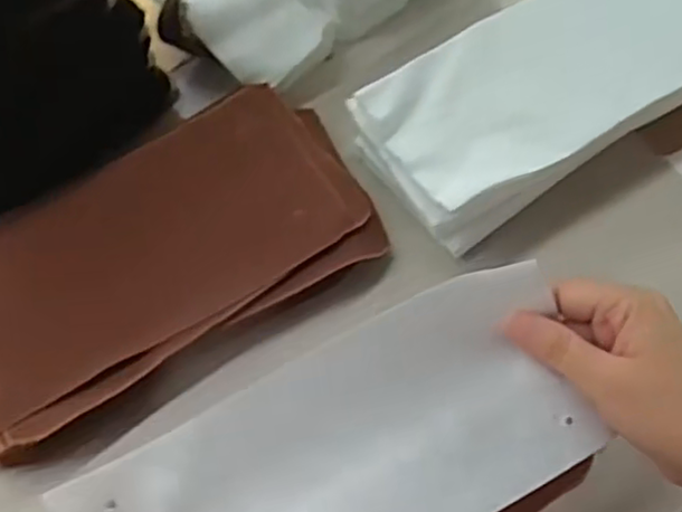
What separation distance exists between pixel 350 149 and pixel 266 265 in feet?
0.36

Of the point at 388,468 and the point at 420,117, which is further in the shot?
the point at 420,117

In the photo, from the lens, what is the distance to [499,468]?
343 mm

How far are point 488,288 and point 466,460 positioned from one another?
0.08 metres

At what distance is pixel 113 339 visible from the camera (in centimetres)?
46.1

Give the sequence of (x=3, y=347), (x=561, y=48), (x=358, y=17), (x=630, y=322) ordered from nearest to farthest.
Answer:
(x=630, y=322), (x=3, y=347), (x=561, y=48), (x=358, y=17)

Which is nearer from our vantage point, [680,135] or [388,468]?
[388,468]

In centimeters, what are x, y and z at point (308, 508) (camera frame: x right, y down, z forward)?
(-1.5, 11.7, 34.1)

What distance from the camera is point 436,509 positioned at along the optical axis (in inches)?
13.24

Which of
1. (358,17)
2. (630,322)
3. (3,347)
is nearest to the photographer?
(630,322)

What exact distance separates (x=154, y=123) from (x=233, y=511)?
31.4cm

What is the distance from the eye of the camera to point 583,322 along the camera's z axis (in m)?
0.36

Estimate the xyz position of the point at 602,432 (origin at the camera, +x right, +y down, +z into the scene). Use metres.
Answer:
(0.122, 0.082, 0.339)

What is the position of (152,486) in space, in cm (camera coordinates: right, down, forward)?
(-8.7, 10.7, 34.6)

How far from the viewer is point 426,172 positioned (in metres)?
0.46

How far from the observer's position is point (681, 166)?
51.5cm

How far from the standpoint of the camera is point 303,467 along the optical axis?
1.151 feet

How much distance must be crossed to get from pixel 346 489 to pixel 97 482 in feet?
0.37

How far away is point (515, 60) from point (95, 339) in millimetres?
316

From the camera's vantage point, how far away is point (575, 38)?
505 millimetres

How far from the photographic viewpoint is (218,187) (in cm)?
50.7

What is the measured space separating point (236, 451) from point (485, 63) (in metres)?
0.30

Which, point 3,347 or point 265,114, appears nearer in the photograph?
point 3,347
